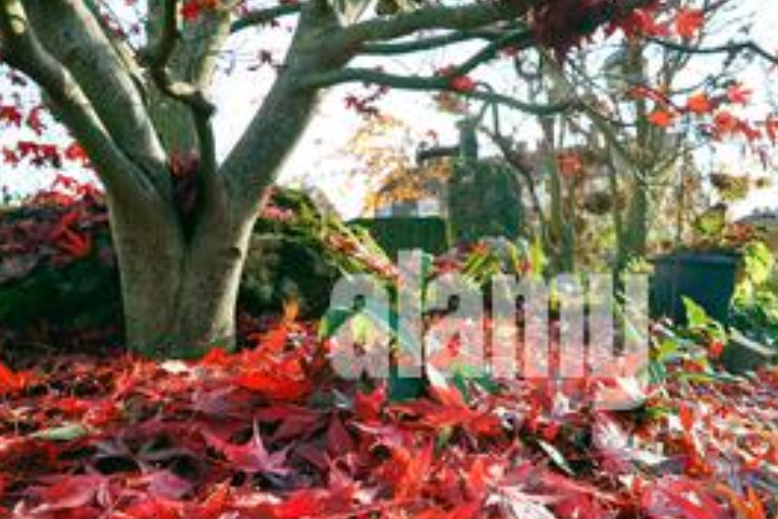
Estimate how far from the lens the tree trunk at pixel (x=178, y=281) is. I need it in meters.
2.42
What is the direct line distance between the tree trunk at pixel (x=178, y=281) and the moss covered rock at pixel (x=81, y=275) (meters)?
0.47
